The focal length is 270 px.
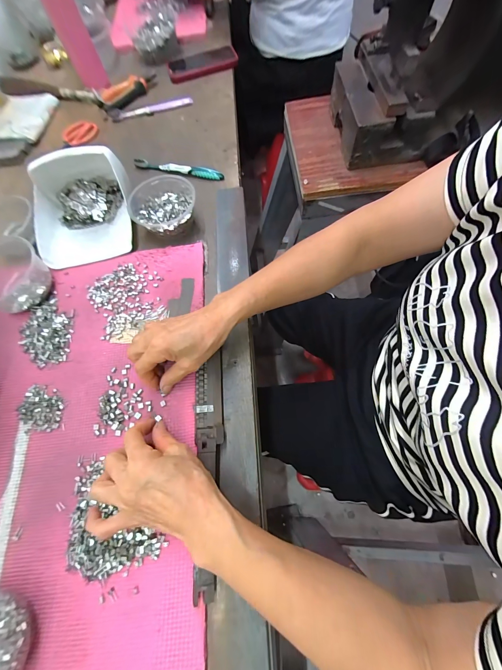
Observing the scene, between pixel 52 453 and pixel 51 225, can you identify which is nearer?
pixel 52 453

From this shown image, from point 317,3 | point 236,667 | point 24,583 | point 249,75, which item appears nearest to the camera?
point 236,667

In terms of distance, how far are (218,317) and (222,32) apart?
86.6 cm

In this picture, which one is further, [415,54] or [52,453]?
[415,54]

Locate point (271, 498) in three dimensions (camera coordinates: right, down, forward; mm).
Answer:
(67, 550, 894)

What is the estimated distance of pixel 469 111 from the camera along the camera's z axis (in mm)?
480

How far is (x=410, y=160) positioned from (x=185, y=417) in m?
0.612

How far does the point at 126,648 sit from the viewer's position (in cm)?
25.1

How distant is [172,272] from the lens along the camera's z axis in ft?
1.341

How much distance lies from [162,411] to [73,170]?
0.429m

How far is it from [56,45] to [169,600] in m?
1.132

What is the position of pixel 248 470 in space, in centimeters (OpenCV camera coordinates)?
(-0.3, 15.9, 31.2)

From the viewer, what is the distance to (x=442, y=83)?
44.1 centimetres

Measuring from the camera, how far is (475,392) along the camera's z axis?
212 mm

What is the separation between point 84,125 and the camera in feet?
1.891

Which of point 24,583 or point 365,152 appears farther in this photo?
point 365,152

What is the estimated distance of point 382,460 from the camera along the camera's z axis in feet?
1.282

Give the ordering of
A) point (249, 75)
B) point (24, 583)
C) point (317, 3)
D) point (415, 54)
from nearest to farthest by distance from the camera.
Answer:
point (24, 583)
point (415, 54)
point (317, 3)
point (249, 75)

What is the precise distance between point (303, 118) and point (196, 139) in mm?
249

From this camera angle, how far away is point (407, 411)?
29.6 centimetres

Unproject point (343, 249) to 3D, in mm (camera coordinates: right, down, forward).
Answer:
(115, -106, 329)

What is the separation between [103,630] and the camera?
258 mm

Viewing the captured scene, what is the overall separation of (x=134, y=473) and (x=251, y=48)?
1232mm
